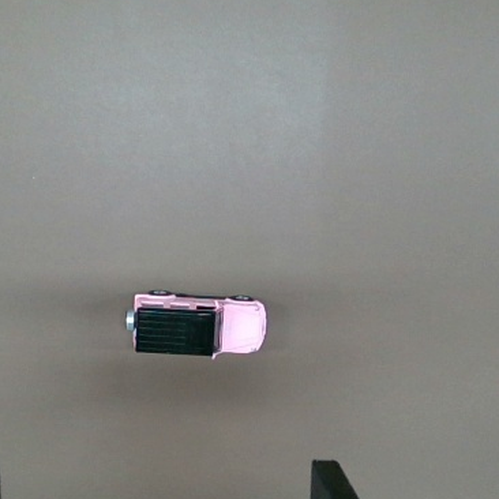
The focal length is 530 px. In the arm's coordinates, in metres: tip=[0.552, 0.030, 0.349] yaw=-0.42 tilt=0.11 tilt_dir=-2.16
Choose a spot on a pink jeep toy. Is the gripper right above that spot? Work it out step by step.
Pink jeep toy: at (168, 323)
Going straight down, the gripper lands at: (185, 265)
Offset right in the image ≈ -0.015 m
Offset up in the image ≈ -0.043 m
Image right, in the arm's axes = (cos(yaw), sin(yaw)) = (cos(-0.42), sin(-0.42)) = (0.913, -0.408)
Image up, in the arm's axes = (-sin(yaw), cos(yaw)) = (0.408, 0.913)
Move = offset right · image right + offset up · image up = -0.015 · (0.913, -0.408) + (-0.043) · (0.408, 0.913) = (-0.031, -0.033) m
New position = tip + move = (0.552, 0.030) + (-0.031, -0.033) = (0.521, -0.003) m
Distance to move = √((-0.031)² + (-0.033)²) = 0.045 m
Lined up (within 0.02 m)? 0.045 ≥ 0.02, so no
